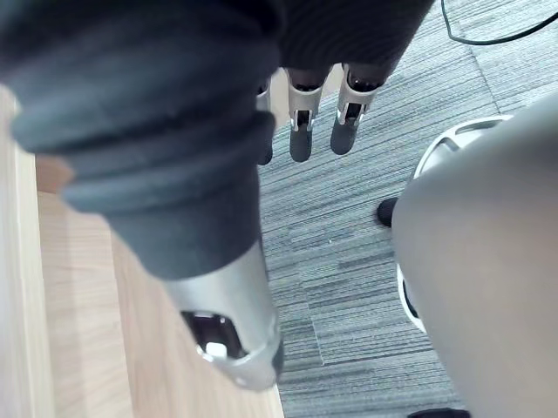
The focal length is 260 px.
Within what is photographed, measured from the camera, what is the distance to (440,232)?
0.398ft

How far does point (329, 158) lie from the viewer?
0.621 m

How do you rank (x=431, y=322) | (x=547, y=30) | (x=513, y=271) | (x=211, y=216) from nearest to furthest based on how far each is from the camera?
(x=211, y=216) → (x=513, y=271) → (x=431, y=322) → (x=547, y=30)

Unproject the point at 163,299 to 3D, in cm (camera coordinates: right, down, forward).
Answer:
(-25.9, 19.4, 62.2)

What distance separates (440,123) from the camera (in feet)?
1.812

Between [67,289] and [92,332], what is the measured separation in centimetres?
11.1

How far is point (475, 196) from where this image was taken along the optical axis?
0.108 m

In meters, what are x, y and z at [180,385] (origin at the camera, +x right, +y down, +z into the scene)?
(-0.205, 0.373, 0.578)

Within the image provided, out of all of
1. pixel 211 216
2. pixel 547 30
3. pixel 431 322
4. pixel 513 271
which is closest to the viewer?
pixel 211 216

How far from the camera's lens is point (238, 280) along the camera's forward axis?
0.069 m

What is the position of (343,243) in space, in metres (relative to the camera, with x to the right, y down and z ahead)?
(0.159, 0.057, 0.584)

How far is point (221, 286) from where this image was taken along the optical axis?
0.220 feet

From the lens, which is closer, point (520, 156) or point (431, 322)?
point (520, 156)

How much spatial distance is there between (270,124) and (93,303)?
712mm

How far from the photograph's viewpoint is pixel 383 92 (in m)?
0.598

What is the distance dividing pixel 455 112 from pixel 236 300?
0.661m

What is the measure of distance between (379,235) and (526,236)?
0.491 metres

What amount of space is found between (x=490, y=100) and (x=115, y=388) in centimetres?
101.2

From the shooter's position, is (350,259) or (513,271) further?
(350,259)

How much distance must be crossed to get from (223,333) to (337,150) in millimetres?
152

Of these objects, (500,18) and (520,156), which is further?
(500,18)

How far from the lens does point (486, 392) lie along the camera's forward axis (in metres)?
0.105

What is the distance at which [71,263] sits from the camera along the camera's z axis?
23.04 inches
